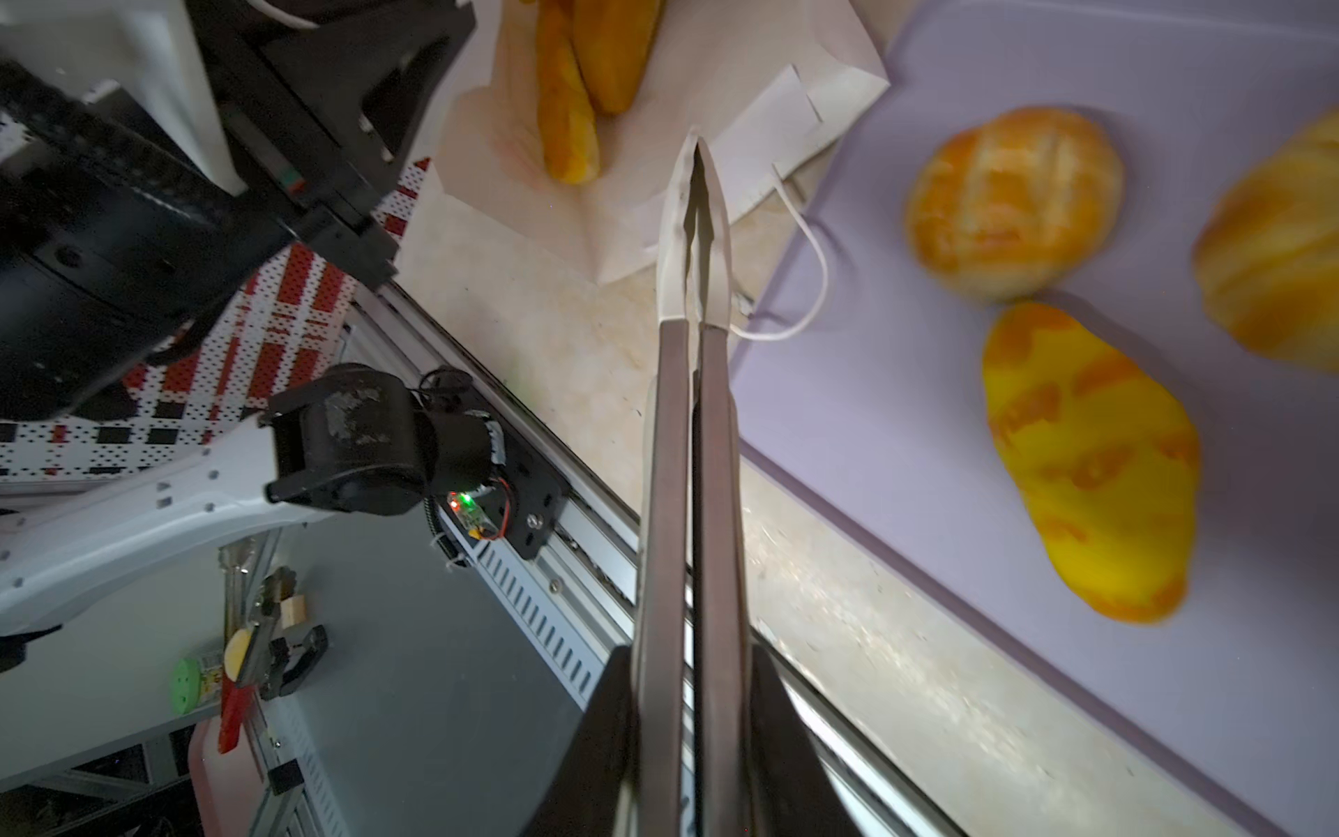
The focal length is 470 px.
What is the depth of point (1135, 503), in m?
0.175
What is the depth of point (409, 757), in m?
0.442
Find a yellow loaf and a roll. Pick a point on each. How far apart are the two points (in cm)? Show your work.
Yellow loaf: at (1086, 464), depth: about 18.2 cm
Roll: at (1013, 204), depth: about 19.1 cm
Offset across the image: about 10.1 cm
Depth offset = 19.1 - 18.2 = 0.9 cm
Total distance = sqrt(offset across the image^2 + depth offset^2) = sqrt(10.1^2 + 0.9^2) = 10.1 cm
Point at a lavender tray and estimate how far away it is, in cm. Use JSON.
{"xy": [870, 361], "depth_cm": 26.0}
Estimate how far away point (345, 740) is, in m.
0.502
